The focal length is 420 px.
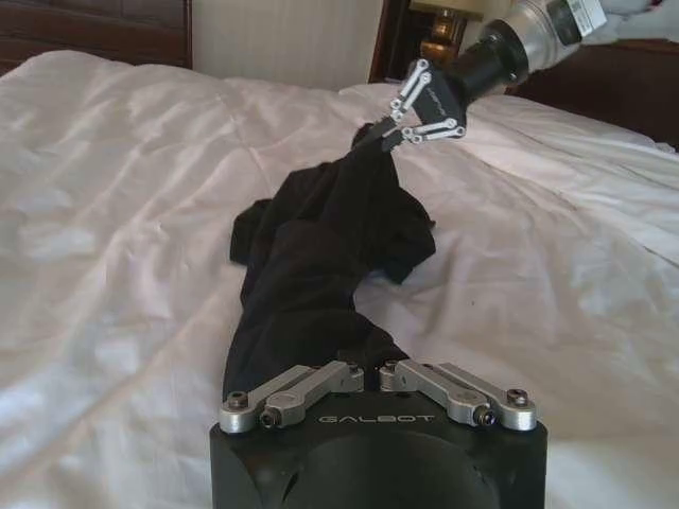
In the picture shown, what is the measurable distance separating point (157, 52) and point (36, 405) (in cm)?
297.0

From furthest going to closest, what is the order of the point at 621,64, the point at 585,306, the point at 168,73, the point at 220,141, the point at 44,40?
the point at 44,40 > the point at 621,64 > the point at 168,73 > the point at 220,141 > the point at 585,306

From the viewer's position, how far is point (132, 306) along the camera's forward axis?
364 millimetres

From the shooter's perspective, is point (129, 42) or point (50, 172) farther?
point (129, 42)

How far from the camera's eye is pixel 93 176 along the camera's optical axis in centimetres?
57.4

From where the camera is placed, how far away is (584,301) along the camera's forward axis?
1.787 feet

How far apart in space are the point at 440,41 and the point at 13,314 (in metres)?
2.67

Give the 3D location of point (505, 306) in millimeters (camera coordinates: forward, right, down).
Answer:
(497, 195, 56)

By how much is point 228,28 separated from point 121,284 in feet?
11.14

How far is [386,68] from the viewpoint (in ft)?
11.96

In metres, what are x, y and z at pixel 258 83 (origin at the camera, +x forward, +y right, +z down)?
(1.460, -0.291, -0.621)

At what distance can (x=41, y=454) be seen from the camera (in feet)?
0.78

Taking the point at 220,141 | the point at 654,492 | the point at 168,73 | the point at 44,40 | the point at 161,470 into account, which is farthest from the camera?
the point at 44,40

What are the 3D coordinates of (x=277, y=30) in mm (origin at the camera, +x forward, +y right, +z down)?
(3322, -512, -1840)

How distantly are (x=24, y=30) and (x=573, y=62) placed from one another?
2.94 m

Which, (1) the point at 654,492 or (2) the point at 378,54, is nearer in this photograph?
(1) the point at 654,492

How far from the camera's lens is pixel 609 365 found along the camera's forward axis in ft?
1.44

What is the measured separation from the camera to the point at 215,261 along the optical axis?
444 millimetres

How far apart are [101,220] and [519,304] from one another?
51.1 centimetres

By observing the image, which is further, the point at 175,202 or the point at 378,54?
the point at 378,54

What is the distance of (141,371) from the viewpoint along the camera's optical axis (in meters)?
0.31

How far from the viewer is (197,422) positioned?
0.27 m

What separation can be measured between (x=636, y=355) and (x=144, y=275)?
1.735ft
